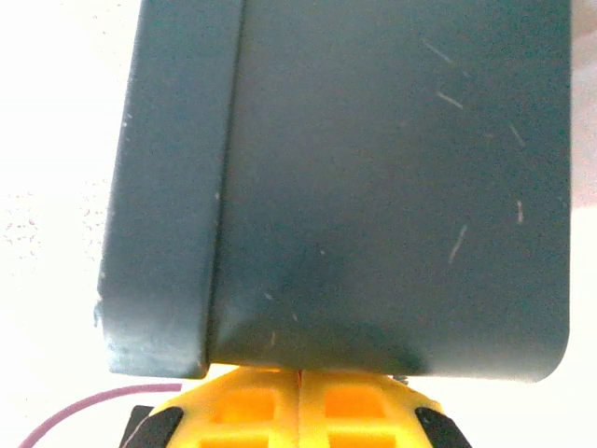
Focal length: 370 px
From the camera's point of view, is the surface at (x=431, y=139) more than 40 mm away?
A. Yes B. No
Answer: A
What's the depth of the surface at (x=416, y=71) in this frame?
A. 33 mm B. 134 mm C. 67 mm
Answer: C
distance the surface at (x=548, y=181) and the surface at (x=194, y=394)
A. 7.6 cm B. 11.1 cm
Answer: A
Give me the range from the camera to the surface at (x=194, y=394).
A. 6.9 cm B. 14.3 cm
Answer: A
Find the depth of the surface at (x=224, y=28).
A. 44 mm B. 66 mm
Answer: B
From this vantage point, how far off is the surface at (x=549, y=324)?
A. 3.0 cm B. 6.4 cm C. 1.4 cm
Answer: B
